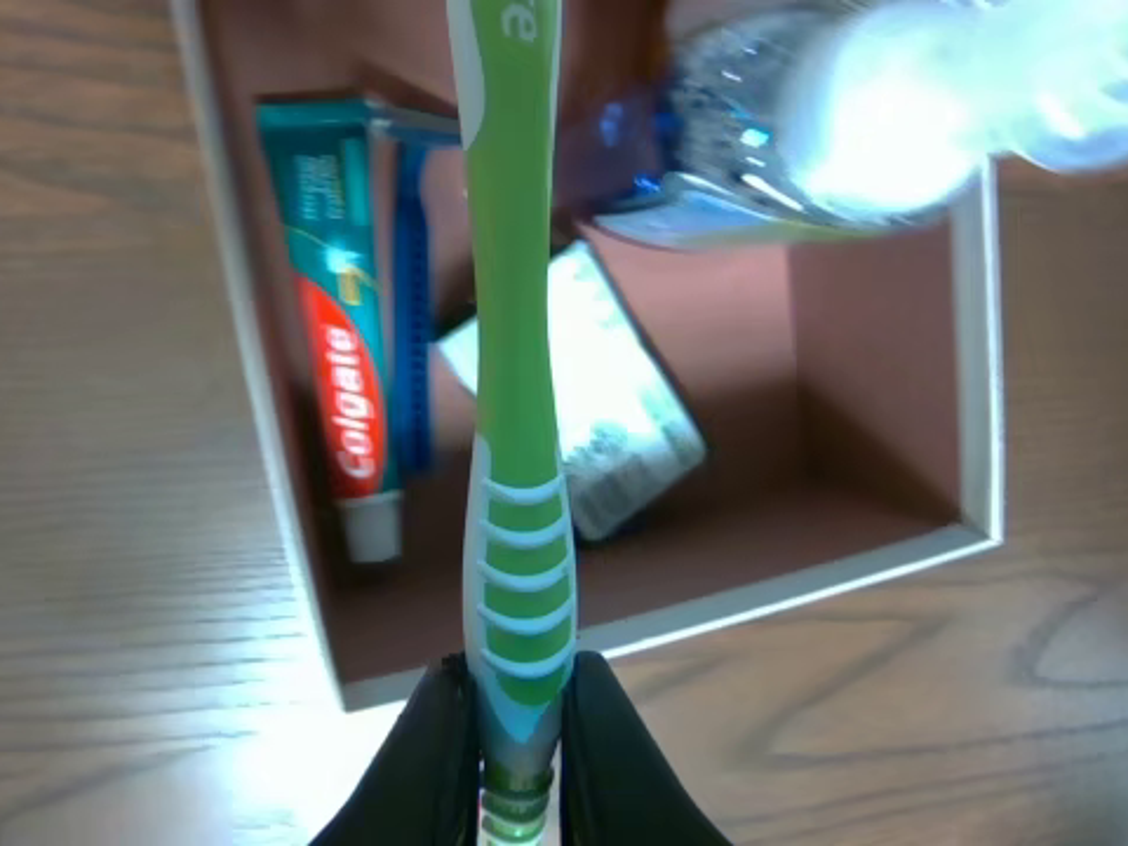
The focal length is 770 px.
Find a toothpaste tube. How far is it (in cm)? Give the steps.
Pixel: (316, 142)
Opposite edges: (314, 103), (346, 539)
Size in the image = sqrt((346 - 314)**2 + (539 - 103)**2) = 437 px
Real size ~ 13.8 cm
Distance from the camera = focal length * real size / size in the image = 770 * 13.8 / 437 = 24.3 cm
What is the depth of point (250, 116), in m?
0.236
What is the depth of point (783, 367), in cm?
28.9
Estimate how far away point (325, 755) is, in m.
0.274
